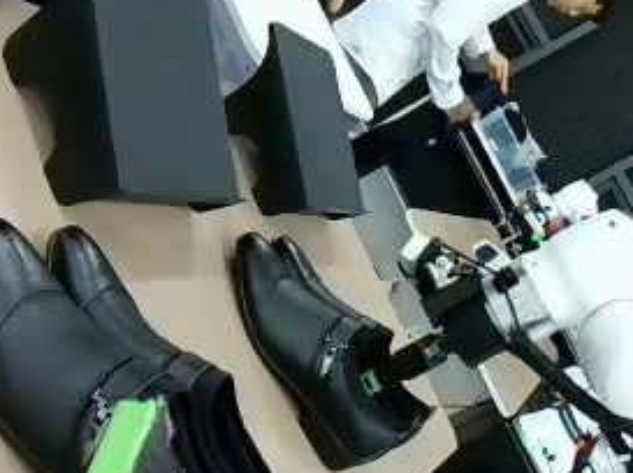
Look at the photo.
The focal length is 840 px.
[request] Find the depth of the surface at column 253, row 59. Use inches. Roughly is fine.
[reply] 54 inches from the camera.
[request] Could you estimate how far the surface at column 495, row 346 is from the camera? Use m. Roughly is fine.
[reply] It's about 0.83 meters away.
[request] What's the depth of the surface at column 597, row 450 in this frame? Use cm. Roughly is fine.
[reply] Roughly 244 centimeters.
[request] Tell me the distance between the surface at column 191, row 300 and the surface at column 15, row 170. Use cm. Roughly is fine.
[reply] ~22 centimeters
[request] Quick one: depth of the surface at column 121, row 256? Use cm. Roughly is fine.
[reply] 72 centimeters.
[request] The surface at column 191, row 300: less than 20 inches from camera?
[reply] No
